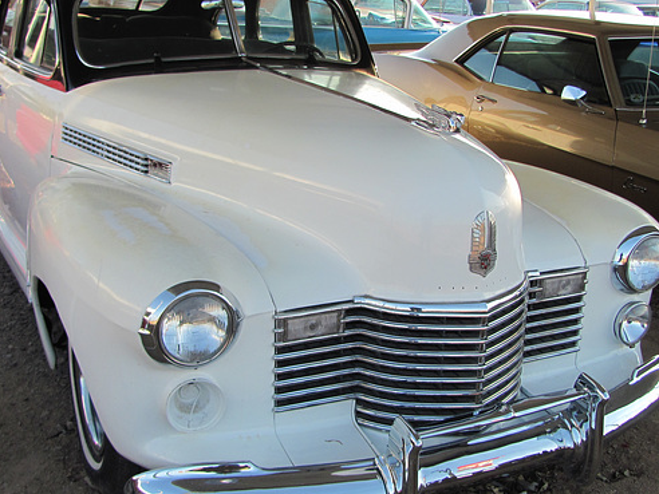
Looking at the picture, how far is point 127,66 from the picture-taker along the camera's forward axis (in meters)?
3.07

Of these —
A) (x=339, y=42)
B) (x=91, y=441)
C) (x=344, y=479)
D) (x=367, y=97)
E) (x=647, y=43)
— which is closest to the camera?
(x=344, y=479)

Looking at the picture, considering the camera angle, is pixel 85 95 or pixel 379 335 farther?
pixel 85 95

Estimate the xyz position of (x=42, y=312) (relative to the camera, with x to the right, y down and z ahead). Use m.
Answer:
(-1.04, 0.24, 2.66)

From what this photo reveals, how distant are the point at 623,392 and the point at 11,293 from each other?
314 centimetres

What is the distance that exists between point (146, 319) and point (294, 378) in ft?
1.63

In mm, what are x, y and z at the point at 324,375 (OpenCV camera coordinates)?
(-14, 384, 2211)

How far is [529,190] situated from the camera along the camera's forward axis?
3.08 meters

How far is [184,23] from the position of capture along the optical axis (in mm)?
3346

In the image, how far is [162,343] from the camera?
6.35 feet

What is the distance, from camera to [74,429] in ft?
9.49

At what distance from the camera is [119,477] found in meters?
2.24

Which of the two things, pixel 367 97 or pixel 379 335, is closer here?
pixel 379 335

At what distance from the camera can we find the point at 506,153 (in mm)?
5018

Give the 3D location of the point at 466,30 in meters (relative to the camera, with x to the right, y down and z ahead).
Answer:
(1.06, -1.68, 5.70)

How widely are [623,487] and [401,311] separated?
128 cm

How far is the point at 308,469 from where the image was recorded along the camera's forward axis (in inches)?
77.9

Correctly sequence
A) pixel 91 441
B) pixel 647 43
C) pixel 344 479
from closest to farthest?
pixel 344 479 → pixel 91 441 → pixel 647 43

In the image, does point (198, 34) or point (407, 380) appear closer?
point (407, 380)

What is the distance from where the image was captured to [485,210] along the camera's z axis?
2.26 metres

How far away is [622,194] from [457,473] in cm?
276

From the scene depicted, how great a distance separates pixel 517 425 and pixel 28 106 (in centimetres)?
255

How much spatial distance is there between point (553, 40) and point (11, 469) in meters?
4.22
